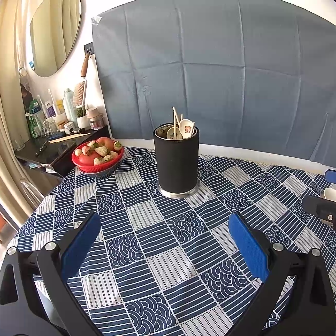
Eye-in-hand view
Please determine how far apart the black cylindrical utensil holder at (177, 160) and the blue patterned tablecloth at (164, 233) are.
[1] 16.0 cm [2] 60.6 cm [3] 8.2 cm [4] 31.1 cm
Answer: 1
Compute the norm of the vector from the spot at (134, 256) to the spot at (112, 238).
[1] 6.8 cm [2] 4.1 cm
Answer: 1
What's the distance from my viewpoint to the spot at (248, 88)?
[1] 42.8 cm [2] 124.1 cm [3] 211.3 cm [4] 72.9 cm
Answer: 1
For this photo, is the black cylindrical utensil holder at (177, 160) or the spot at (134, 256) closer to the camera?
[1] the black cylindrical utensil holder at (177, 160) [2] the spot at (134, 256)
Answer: 2
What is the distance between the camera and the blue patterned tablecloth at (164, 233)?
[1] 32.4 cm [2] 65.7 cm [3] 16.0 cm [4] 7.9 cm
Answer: 1
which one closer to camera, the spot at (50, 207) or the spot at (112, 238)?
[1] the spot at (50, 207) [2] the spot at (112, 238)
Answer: 2
